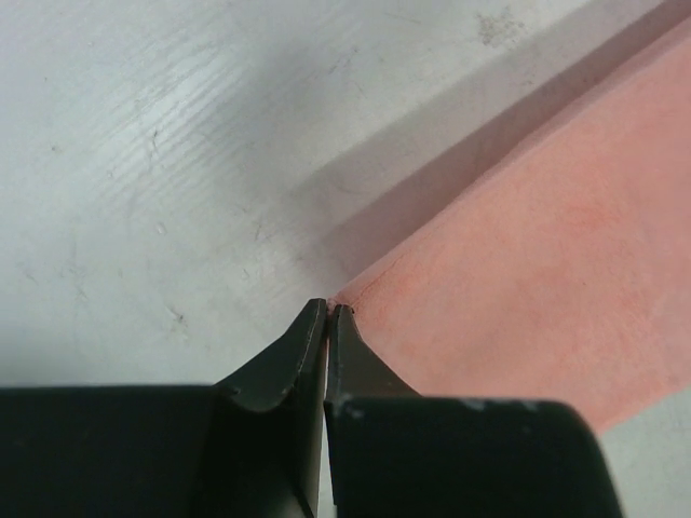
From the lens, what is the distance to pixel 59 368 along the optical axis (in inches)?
8.36

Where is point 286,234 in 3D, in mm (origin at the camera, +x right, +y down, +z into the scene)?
(-27, -14, 200)

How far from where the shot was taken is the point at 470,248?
0.195 metres

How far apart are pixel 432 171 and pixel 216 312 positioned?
0.410 feet

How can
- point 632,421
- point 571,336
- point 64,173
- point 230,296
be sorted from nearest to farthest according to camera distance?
point 64,173, point 230,296, point 571,336, point 632,421

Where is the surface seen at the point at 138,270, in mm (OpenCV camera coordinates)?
(-95, 3, 197)

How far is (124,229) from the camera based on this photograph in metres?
0.188

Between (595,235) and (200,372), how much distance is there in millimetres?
213

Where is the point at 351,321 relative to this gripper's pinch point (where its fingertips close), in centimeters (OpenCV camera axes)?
(0.7, -0.1, -2.7)

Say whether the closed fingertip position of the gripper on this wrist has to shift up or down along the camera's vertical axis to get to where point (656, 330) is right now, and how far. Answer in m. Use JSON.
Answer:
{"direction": "down", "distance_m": 0.023}

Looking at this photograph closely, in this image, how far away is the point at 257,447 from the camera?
0.048 m

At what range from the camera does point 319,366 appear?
0.089 metres

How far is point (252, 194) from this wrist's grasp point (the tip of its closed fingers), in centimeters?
7.2

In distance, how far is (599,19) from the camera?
0.585 ft

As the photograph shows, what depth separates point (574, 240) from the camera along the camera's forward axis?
0.204 metres

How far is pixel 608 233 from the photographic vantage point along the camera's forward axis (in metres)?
0.207

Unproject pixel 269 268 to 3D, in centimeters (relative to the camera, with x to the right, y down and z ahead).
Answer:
(-3.6, 0.2, 20.6)

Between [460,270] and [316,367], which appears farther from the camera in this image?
[460,270]

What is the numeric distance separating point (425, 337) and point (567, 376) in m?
0.107

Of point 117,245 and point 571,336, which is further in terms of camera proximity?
point 571,336

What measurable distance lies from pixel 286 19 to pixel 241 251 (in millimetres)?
100

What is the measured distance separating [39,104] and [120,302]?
90 mm

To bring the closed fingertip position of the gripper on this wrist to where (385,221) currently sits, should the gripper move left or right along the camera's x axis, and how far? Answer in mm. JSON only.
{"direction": "right", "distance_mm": 25}

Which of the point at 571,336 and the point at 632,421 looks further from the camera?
the point at 632,421

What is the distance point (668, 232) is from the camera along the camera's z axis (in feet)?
0.704

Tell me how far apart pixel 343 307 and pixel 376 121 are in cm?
9.1

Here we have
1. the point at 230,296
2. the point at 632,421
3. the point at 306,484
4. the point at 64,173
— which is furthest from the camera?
the point at 632,421
